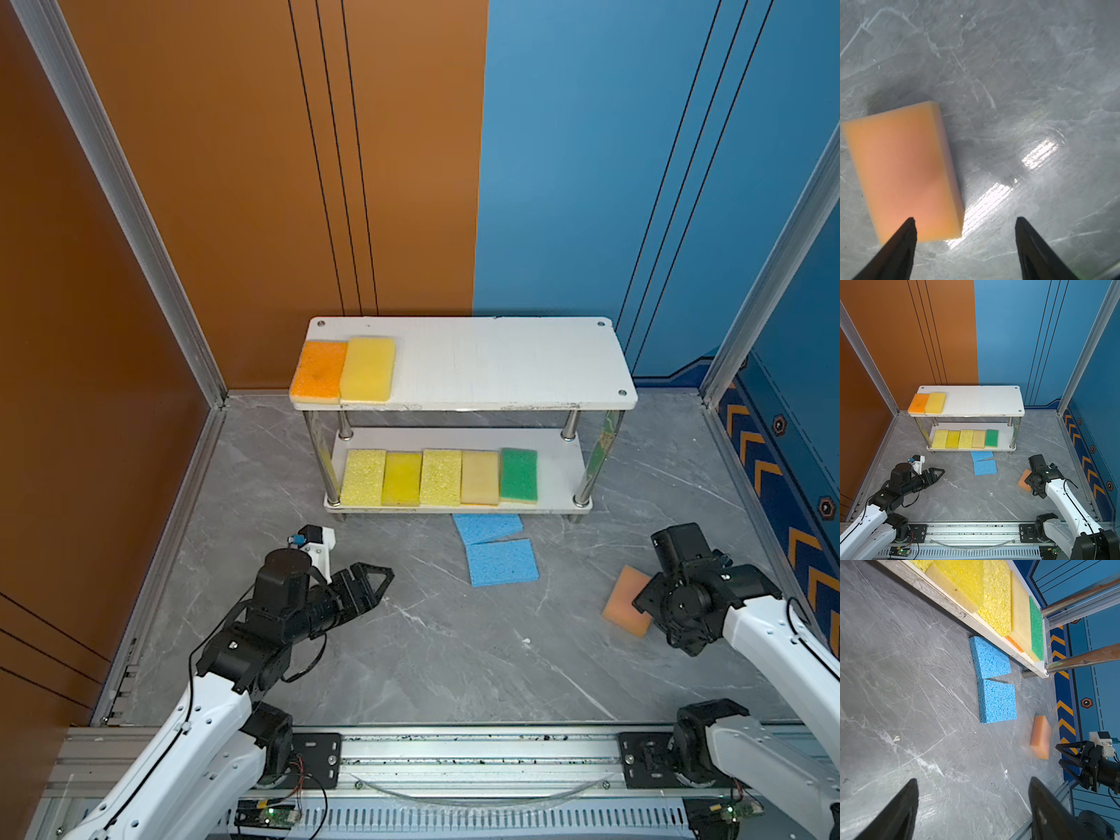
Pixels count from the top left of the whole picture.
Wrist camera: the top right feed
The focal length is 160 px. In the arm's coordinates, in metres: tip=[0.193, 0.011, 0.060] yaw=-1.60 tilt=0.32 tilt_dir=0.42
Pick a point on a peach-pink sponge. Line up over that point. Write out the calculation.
Peach-pink sponge: pixel (904, 170)
Going straight down, the gripper lands at: (971, 183)
Offset right in the picture ≈ -0.047 m
Offset up in the picture ≈ 0.022 m
Picture right, in the arm's axes = (cos(yaw), sin(yaw)) = (cos(-1.60), sin(-1.60)) = (-0.029, -1.000)
Picture up, in the arm's axes = (-sin(yaw), cos(yaw)) = (1.000, -0.029)
Move = offset right × picture right + offset up × picture up = -0.047 × (-0.029, -1.000) + 0.022 × (1.000, -0.029) = (0.023, 0.046) m
New position = tip + move = (0.193, 0.011) + (0.023, 0.046) = (0.216, 0.057) m
Length of the move = √(0.023² + 0.046²) = 0.051 m
Lined up already (within 0.02 m)? 0.051 ≥ 0.02, so no
